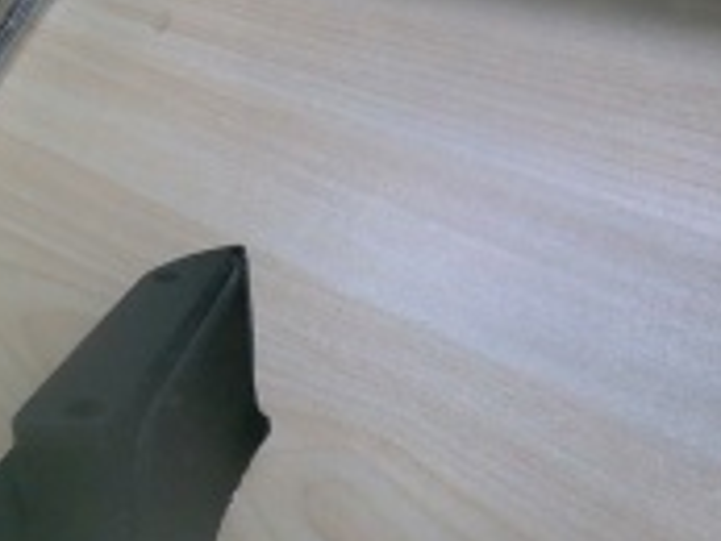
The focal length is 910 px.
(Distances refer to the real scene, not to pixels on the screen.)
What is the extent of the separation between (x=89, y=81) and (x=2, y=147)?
1.26 inches

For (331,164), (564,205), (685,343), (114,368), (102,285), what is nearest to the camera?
(114,368)

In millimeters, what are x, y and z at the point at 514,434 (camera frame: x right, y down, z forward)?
(25, 26, 143)

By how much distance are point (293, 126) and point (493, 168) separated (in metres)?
0.052

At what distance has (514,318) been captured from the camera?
15.0 cm

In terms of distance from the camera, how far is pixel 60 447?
70 millimetres

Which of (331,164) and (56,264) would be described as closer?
(331,164)

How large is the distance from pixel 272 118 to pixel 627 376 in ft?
0.334

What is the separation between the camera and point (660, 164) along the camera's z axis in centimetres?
14.6

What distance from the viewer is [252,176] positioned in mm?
198

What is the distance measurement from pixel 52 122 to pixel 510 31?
132 millimetres

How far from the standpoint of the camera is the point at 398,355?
160mm

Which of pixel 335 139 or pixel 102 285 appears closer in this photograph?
pixel 335 139

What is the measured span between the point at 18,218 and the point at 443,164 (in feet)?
0.400

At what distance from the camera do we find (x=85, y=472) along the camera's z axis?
0.070 meters

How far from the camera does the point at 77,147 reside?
9.31 inches

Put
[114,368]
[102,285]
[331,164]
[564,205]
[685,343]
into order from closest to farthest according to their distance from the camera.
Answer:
[114,368], [685,343], [564,205], [331,164], [102,285]

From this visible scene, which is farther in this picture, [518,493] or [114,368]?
[518,493]

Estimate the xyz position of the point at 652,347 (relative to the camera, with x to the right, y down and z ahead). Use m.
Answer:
(0.045, 0.012, 0.135)

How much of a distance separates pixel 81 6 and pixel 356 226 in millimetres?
133

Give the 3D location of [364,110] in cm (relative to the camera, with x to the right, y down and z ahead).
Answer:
(0.1, -3.3, 18.7)

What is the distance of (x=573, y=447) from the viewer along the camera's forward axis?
137 millimetres

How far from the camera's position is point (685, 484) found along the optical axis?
0.411 feet
